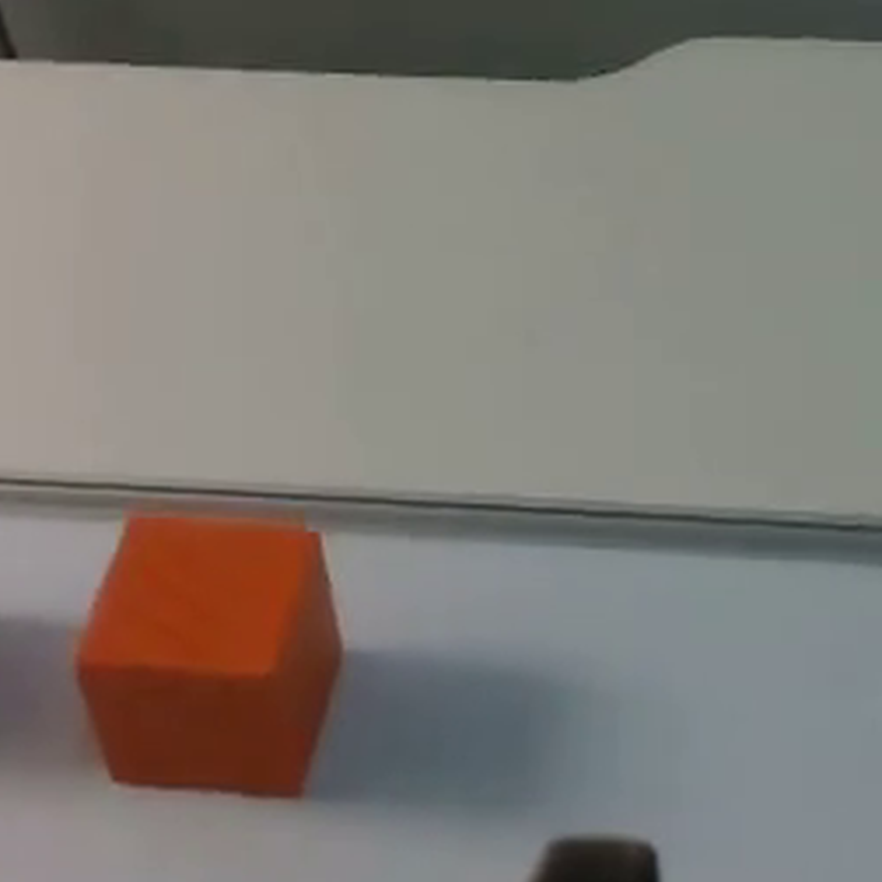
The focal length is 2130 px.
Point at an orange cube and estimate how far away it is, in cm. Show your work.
Location: (211, 635)
Endpoints: (197, 786), (219, 521)
Apparent span = sqrt((219 - 197)^2 + (786 - 521)^2) = 266 px
Actual span ≈ 6.8 cm
Depth = focal length * actual span / apparent span = 2130 * 6.8 / 266 = 54.5 cm
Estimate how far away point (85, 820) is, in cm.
53.8
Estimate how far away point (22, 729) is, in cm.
55.6
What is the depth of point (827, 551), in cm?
60.0
